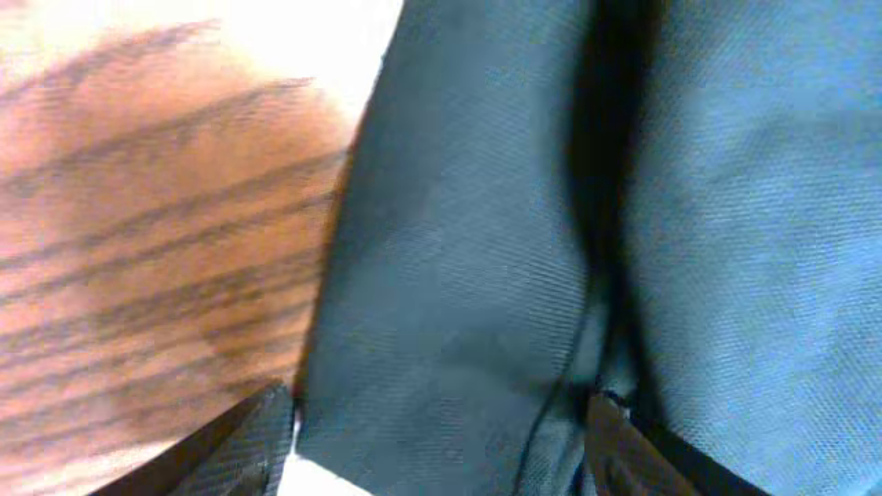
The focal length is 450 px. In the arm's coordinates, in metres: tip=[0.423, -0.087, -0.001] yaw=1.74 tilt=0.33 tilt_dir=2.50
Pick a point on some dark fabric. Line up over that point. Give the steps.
Dark fabric: at (469, 207)
Going straight down, the gripper lands at: (434, 397)
Error right in the picture ≈ 0.007 m
Error up in the picture ≈ 0.042 m
Picture right, in the arm's axes = (cos(yaw), sin(yaw)) = (cos(1.74), sin(1.74)) = (-0.168, 0.986)
Picture up, in the arm's axes = (-sin(yaw), cos(yaw)) = (-0.986, -0.168)
Move = error right * picture right + error up * picture up = 0.007 * (-0.168, 0.986) + 0.042 * (-0.986, -0.168) = (-0.043, 0.000) m
Target = tip + move = (0.423, -0.087) + (-0.043, 0.000) = (0.380, -0.087) m
Distance to move = sqrt((-0.043)^2 + 0.000^2) = 0.043 m
Lined up before moving (within 0.02 m)? 0.043 >= 0.02, so no
